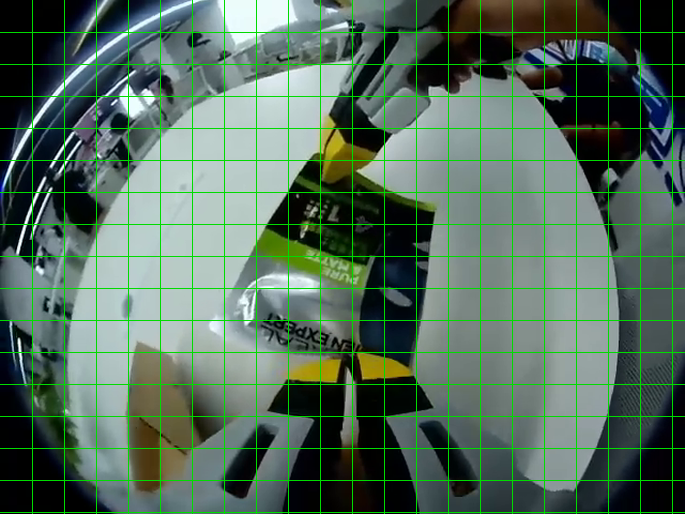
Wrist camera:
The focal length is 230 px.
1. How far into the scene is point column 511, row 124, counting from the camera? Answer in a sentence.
The distance between the camera and point column 511, row 124 comes out to 222mm.
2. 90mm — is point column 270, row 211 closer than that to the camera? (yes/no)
no
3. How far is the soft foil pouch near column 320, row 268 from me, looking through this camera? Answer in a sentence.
Relative to the camera, the soft foil pouch near column 320, row 268 sits at a depth of 150mm.
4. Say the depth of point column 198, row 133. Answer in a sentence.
In camera coordinates, point column 198, row 133 has a depth of 398mm.
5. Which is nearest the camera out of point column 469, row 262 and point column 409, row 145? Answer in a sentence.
In the comparison between point column 469, row 262 and point column 409, row 145, the closer to the camera is point column 469, row 262.
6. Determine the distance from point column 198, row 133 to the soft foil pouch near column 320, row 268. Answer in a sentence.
As the crow flies, point column 198, row 133 to the soft foil pouch near column 320, row 268 is 527mm.
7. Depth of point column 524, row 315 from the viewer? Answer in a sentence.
The distance from the camera to point column 524, row 315 is 127mm.
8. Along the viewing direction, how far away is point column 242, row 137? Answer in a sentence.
From the lens, point column 242, row 137 is about 310mm away.
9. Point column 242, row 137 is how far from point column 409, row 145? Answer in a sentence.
Taking depth into account, point column 409, row 145 and point column 242, row 137 are 272mm apart.
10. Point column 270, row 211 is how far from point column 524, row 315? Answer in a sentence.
The vector from point column 524, row 315 to point column 270, row 211 has a length of 244mm.
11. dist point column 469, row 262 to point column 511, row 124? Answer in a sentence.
The distance separating point column 469, row 262 and point column 511, row 124 is roughly 247mm.
